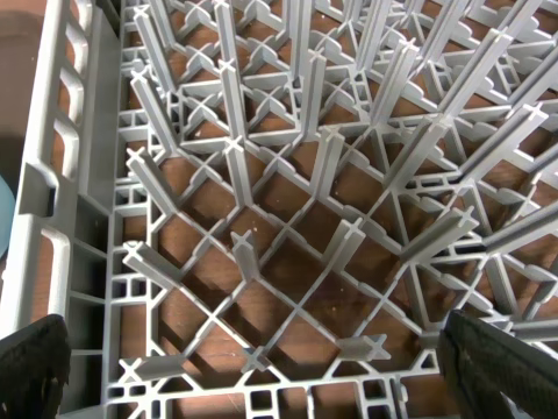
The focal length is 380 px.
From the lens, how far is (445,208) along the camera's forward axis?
10.50 inches

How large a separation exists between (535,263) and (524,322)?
61mm

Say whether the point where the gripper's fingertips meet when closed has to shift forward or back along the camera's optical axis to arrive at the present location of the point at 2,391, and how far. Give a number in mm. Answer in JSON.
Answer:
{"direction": "back", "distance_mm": 28}

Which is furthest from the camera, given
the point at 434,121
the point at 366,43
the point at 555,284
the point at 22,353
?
the point at 366,43

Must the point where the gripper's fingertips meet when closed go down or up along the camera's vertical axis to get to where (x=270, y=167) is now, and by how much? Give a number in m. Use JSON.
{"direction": "up", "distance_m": 0.065}

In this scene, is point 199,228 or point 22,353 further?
point 199,228

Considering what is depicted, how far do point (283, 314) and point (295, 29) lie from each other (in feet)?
0.65

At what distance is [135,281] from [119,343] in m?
0.04

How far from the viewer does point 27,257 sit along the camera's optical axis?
0.17 meters

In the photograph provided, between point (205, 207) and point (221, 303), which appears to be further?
point (205, 207)

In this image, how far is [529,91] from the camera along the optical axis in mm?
282

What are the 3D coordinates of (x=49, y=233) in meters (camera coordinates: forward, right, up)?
(0.194, -0.124, -0.013)

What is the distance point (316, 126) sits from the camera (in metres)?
0.28

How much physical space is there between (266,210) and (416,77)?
164 mm

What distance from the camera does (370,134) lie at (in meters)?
0.29

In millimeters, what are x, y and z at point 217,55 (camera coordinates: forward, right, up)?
(317, -52, 131)

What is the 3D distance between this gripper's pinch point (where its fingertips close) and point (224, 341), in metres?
0.17

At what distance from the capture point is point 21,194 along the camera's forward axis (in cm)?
18.0

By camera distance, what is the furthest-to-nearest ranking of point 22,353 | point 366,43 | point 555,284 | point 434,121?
point 366,43 > point 555,284 > point 434,121 > point 22,353

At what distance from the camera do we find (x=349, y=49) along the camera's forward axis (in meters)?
0.32

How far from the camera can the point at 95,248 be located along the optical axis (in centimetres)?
24.1

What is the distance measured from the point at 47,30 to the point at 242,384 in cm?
24.7

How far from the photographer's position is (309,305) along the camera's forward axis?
0.26m

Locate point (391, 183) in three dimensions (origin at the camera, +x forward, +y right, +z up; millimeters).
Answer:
(267, 76, 18)

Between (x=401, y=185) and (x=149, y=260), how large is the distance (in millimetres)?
175

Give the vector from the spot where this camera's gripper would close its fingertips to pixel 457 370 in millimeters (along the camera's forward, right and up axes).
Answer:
(-2, 50, -4)

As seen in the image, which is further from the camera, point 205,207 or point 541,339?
point 205,207
